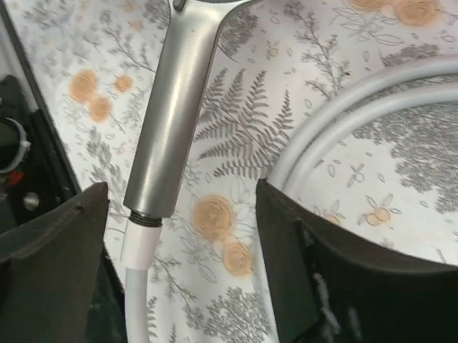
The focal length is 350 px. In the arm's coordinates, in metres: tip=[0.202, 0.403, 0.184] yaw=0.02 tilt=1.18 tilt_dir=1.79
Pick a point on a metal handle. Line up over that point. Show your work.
Metal handle: pixel (168, 131)
Going straight down, the gripper lands at: (270, 214)
Error right in the picture ≈ -0.028 m
Error up in the picture ≈ 0.041 m
Picture right, in the arm's axes = (cos(yaw), sin(yaw)) = (cos(0.02), sin(0.02)) = (1.000, 0.020)
Picture up, in the arm's axes = (-sin(yaw), cos(yaw)) = (-0.020, 1.000)
Move = error right × picture right + error up × picture up = -0.028 × (1.000, 0.020) + 0.041 × (-0.020, 1.000) = (-0.029, 0.040) m
Target = tip + move = (0.202, 0.403) + (-0.029, 0.040) = (0.173, 0.443) m
Length of the move = √((-0.029)² + 0.040²) = 0.049 m
Lined up to begin with (within 0.02 m)? 0.049 ≥ 0.02, so no
